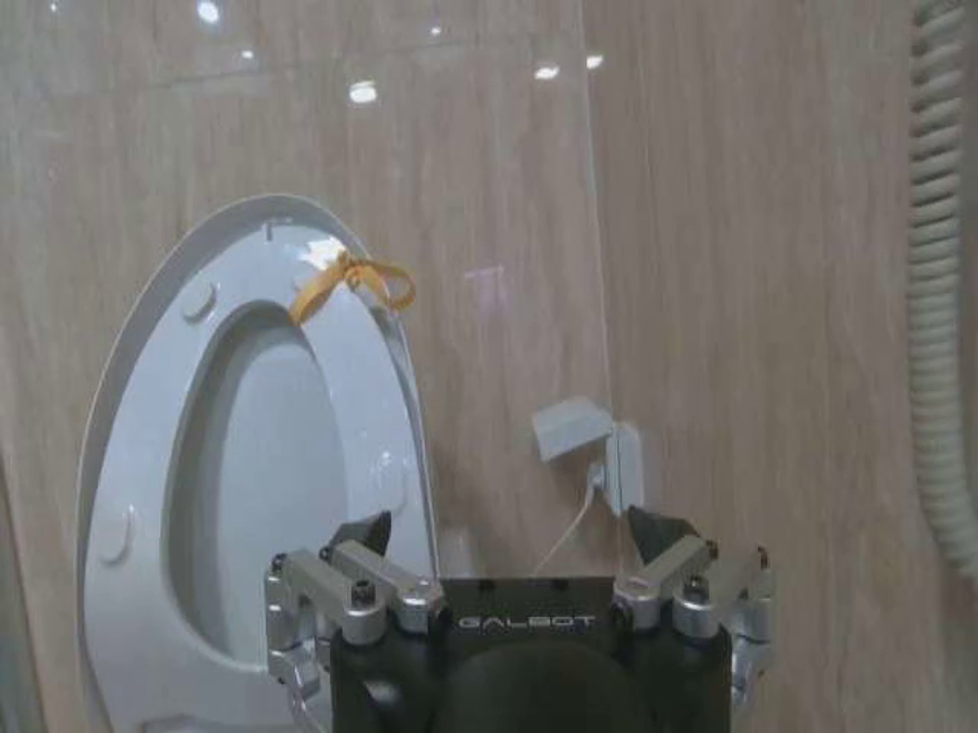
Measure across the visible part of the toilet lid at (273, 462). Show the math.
Physical size ≈ 38.3 cm
Edges: (80, 467), (424, 459)
Size in pixels = sqrt((424 - 80)^2 + (467 - 459)^2) = 344 px
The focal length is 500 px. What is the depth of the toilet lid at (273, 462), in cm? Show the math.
Distance from the camera = focal length * physical size / size in pixels = 500 * 38.3 / 344 = 55.7 cm
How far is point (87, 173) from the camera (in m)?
0.81
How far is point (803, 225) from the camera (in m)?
0.34
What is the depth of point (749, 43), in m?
0.39
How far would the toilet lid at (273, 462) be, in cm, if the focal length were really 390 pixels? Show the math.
Distance from the camera = focal length * physical size / size in pixels = 390 * 38.3 / 344 = 43.4 cm
